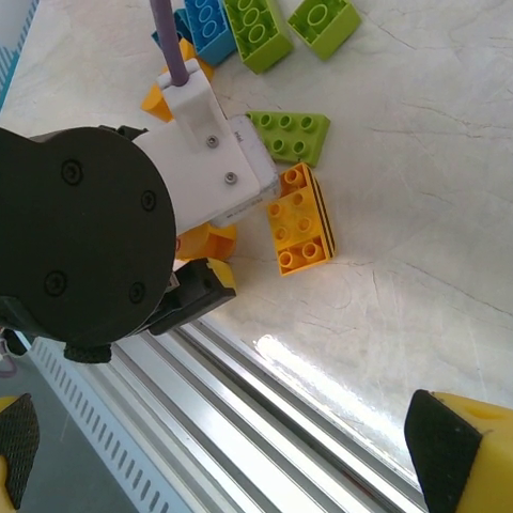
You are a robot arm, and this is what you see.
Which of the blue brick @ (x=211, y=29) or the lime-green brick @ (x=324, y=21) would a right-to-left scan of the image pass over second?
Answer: the blue brick
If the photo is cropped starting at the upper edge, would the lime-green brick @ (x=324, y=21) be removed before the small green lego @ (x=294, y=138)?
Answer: yes
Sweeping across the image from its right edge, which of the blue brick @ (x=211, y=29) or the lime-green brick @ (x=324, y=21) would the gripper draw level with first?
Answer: the lime-green brick
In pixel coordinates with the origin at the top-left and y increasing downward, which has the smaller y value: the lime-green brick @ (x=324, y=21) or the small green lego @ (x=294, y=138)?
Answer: the lime-green brick
